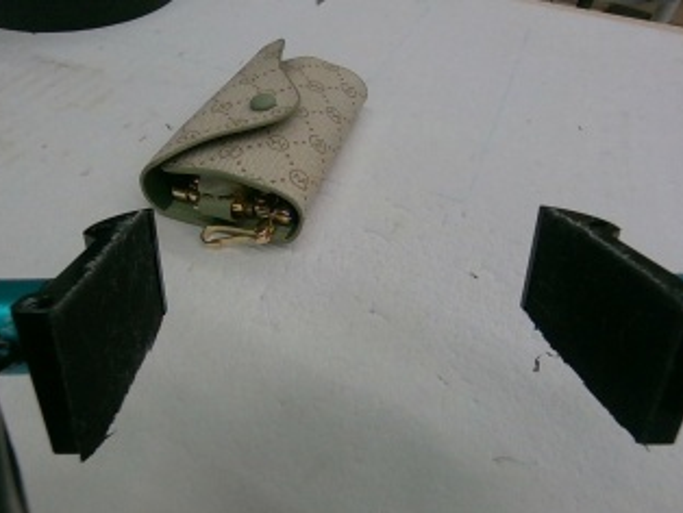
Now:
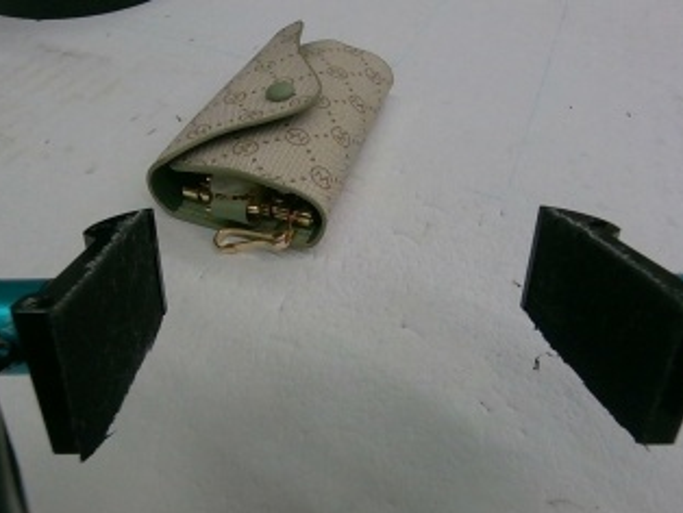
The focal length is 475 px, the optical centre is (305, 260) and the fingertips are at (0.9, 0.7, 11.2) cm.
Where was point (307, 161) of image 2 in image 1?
[287, 165]
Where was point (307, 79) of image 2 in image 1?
[288, 91]
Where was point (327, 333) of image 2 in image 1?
[303, 318]
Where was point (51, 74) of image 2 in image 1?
[46, 84]
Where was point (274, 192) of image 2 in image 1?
[257, 192]
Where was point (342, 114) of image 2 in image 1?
[319, 123]
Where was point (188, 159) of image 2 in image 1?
[178, 162]
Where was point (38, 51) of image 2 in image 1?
[33, 62]
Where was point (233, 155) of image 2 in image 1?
[220, 158]
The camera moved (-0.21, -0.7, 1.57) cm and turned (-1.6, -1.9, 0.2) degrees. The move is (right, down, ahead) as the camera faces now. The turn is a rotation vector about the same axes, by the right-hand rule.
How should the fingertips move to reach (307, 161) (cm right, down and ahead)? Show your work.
Match in image 1: (287, 165)
Lens distortion: small
Corrected for the turn = (287, 165) rotated by (1.6, 1.9, -0.2) degrees = (302, 151)
Shift in y = 151 - 161 = -10 px
Pixels from centre = 151 - 260 = -109 px
Depth = (focal length * move down - pixels from centre * move ahead) / shift = (475 * (-0.7) - (-109) * 1.57) / (-10) = (-332.5 - (-171.13)) / (-10) = -161.37 / (-10) = 16.1 cm
Right of the camera = (x - centre x) * depth / focal length = (307 - 305) * 16.1 / 475 = 0.1 cm
Down from the camera = (y - centre y) * depth / focal length = (161 - 260) * 16.1 / 475 = -3.4 cm
From the fingertips = (right, down, depth) - fingertips = (0.1, -3.4, 16.1) - (0.9, 0.7, 11.2) = (-0.8, -4.1, 4.9) cm
Between the fingers? no
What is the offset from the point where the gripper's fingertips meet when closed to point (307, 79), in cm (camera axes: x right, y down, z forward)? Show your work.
Match in image 1: (288, 91)
Lens distortion: small
Corrected for the turn = (288, 91) rotated by (1.6, 1.9, -0.2) degrees = (303, 76)
Shift in x = 303 - 307 = -4 px, too small to triangulate
Depth by eye ~ 17.3 cm
Right of the camera = (x - centre x) * depth / focal length = (307 - 305) * 17.3 / 475 = 0.1 cm
Down from the camera = (y - centre y) * depth / focal length = (79 - 260) * 17.3 / 475 = -6.6 cm
From the fingertips = (right, down, depth) - fingertips = (0.1, -6.6, 17.3) - (0.9, 0.7, 11.2) = (-0.8, -7.3, 6.1) cm
Between the fingers? no
